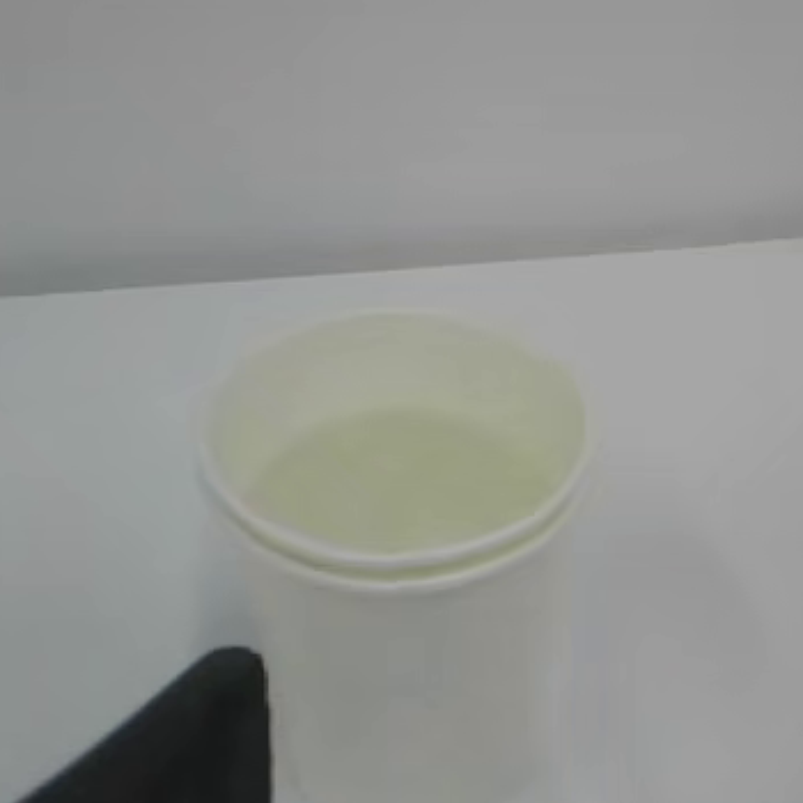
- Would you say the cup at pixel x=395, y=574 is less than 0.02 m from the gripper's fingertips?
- No.
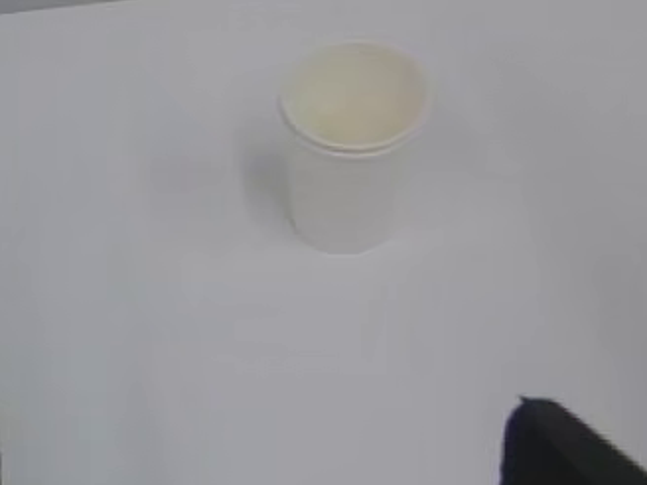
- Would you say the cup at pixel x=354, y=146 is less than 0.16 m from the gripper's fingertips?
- No.
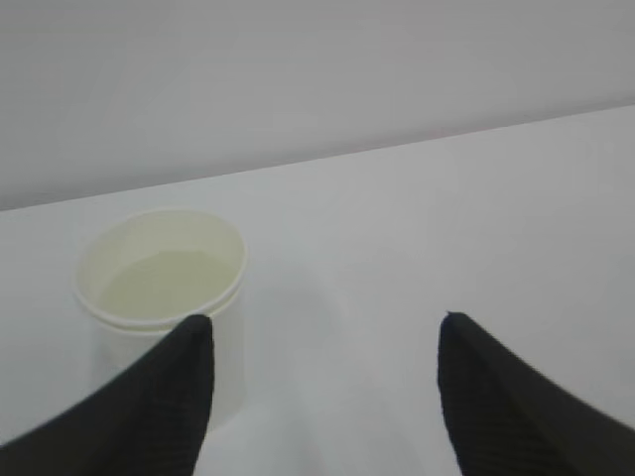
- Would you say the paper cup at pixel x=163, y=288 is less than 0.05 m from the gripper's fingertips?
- No.
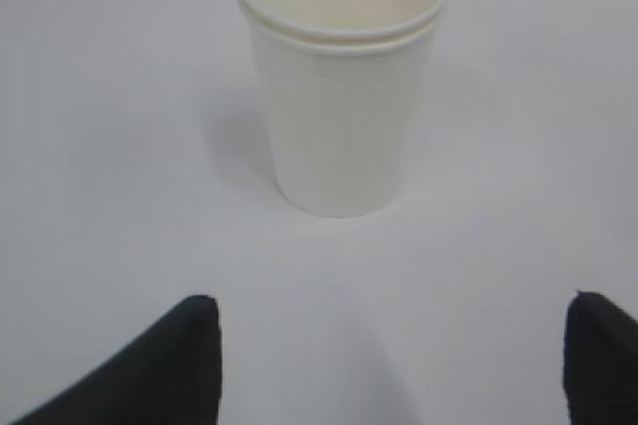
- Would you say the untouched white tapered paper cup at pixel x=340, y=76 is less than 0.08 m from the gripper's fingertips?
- No.
